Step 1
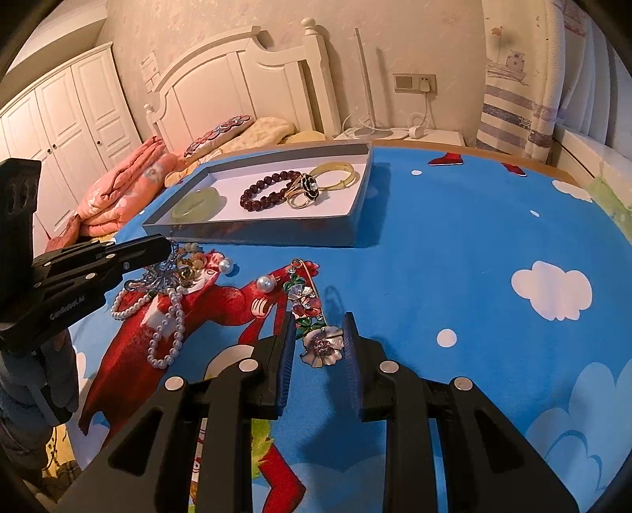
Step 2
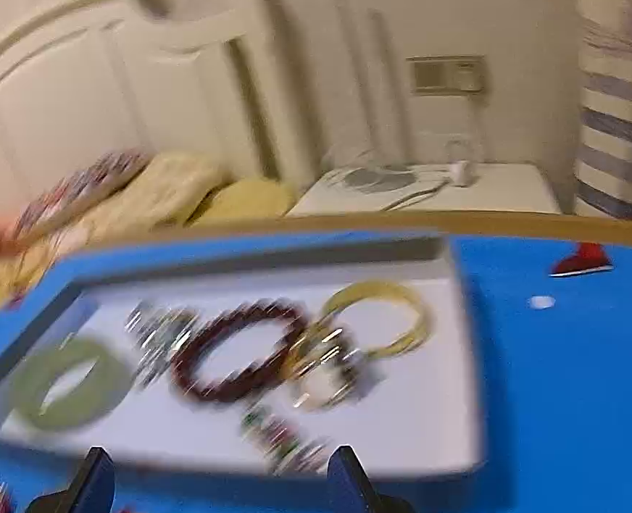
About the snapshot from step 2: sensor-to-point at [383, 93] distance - 97.2 cm.
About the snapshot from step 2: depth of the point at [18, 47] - 108.1 cm.
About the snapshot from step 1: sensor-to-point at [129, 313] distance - 19.8 cm.
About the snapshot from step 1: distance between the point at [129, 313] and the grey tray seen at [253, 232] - 16.5 cm.
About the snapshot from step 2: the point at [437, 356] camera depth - 22.2 cm.
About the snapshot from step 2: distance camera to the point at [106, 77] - 108.4 cm.
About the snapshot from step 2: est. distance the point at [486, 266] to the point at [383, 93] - 78.1 cm.
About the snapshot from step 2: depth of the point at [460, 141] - 96.6 cm.
